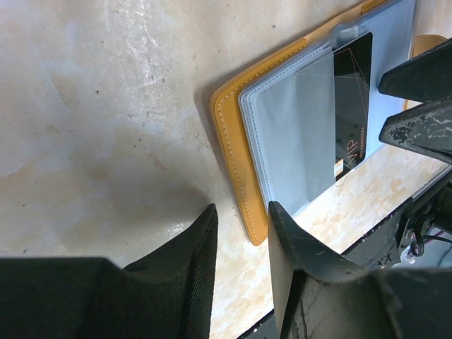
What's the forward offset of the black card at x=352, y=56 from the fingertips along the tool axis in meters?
0.061 m.
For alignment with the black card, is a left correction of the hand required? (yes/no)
No.
